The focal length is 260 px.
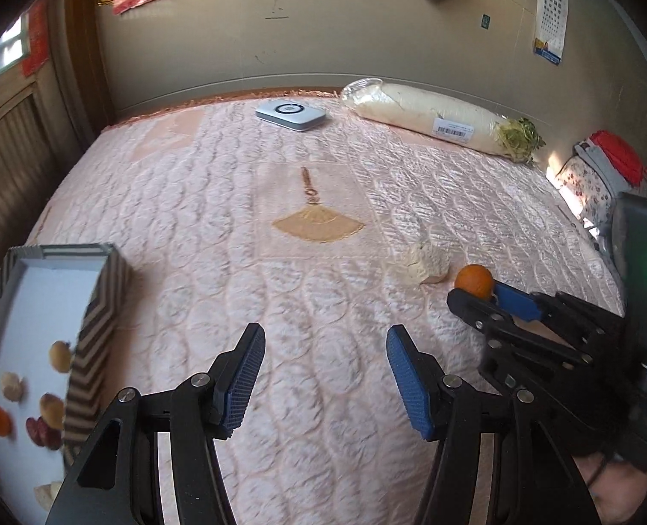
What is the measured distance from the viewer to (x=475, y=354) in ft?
0.514

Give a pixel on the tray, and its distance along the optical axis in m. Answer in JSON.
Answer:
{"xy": [101, 312], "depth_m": 0.132}

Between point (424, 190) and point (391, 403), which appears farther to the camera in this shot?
point (424, 190)

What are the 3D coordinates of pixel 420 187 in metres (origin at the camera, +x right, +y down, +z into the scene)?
(0.105, -0.081, 0.263)

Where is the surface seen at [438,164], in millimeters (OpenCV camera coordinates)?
(143, -124, 293)

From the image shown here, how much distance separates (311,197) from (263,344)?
157 millimetres

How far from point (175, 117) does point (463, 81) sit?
0.764 metres

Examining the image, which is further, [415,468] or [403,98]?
[403,98]

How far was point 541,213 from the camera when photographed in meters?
0.253

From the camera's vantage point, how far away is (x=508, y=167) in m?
0.321

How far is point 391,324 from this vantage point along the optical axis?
17.0 centimetres

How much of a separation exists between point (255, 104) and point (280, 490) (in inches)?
18.95

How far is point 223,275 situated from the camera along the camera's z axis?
0.604 ft

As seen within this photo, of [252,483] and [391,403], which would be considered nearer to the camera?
[252,483]

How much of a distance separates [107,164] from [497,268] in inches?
20.32

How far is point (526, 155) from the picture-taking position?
0.305 metres

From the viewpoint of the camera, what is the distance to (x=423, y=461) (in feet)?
0.378

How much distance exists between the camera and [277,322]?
0.544 ft
